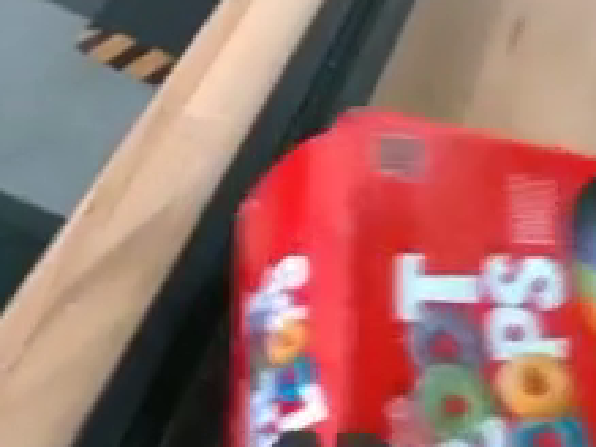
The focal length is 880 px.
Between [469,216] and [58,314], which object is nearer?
[469,216]

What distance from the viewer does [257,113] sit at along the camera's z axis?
192 mm

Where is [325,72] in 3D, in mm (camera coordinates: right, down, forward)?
(6, -34, 208)

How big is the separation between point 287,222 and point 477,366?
0.035 m

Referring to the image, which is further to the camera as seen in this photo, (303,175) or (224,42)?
(224,42)

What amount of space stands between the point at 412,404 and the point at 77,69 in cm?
128.8

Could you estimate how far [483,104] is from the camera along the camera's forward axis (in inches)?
9.32

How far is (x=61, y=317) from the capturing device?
0.158 metres

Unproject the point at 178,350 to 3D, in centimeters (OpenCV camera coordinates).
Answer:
(-2.1, 2.3, 15.5)

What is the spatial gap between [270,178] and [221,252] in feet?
0.102

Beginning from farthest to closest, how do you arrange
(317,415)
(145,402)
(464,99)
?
1. (464,99)
2. (145,402)
3. (317,415)

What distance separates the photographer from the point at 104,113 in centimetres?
128.6

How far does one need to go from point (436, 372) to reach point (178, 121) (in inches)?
3.67

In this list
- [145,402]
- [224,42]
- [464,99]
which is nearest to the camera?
[145,402]

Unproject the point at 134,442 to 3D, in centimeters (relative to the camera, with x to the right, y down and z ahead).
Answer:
(-2.7, 3.6, 14.2)

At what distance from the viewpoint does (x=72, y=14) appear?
1407 mm

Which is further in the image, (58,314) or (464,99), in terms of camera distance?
(464,99)

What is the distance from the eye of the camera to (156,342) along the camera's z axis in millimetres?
153

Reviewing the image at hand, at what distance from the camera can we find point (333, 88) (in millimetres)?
210

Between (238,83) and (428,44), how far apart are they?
0.069 meters

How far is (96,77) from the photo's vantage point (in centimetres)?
133.1

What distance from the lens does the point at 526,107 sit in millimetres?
241

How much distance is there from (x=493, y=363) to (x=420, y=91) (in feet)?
0.402
